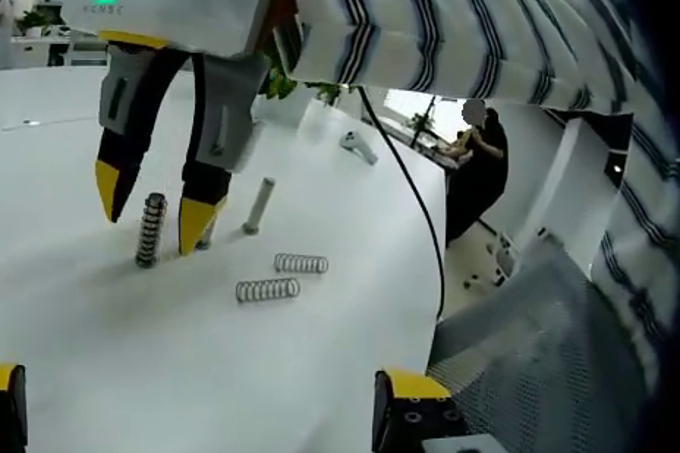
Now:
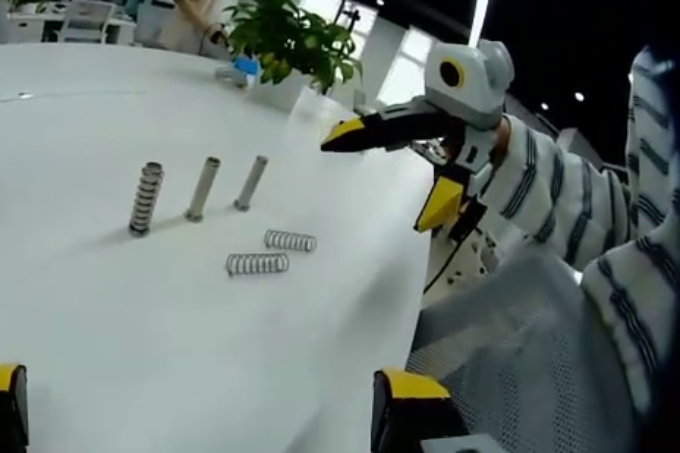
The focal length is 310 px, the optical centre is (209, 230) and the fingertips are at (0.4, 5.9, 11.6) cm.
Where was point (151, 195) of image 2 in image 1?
[156, 226]
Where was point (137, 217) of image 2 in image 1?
[143, 248]
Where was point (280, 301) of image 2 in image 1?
[290, 325]
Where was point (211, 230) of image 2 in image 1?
[219, 257]
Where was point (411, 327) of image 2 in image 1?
[428, 341]
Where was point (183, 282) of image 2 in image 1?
[191, 312]
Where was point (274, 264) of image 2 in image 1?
[285, 289]
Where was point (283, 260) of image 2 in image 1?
[294, 285]
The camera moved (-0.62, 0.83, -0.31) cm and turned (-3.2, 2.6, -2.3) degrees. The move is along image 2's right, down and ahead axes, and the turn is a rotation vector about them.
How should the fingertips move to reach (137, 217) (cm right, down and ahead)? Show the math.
In image 1: (143, 248)
Lens distortion: small
With the camera's turn undone = (143, 248) rotated by (3.2, -2.6, 2.3) degrees = (128, 228)
Disparity in y = 228 - 217 = 11 px
Pixels from centre = 228 - 230 = -2 px
Depth = (focal length * move down - pixels from centre * move ahead) / disparity = (310 * 0.83 - (-2) * (-0.31)) / 11 = (257.3 - 0.62) / 11 = 256.68 / 11 = 23.3 cm
Right of the camera ≈ -5.6 cm
Down from the camera ≈ -1.0 cm
From the fingertips = (right, down, depth) - fingertips = (-5.6, -1.0, 23.3) - (0.4, 5.9, 11.6) = (-6.0, -6.9, 11.7) cm
Would the fingertips close on that exact spot? no
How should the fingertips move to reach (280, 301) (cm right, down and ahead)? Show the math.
In image 1: (290, 325)
Lens distortion: small
With the camera's turn undone = (290, 325) rotated by (3.2, -2.6, 2.3) degrees = (271, 308)
Disparity in x = 271 - 280 = -9 px, too small to triangulate
Estimated depth ≈ 22.9 cm
Right of the camera ≈ 5.4 cm
Down from the camera ≈ 5.4 cm
From the fingertips = (right, down, depth) - fingertips = (5.4, 5.4, 22.9) - (0.4, 5.9, 11.6) = (5.0, -0.5, 11.3) cm
Would the fingertips close on that exact spot? no
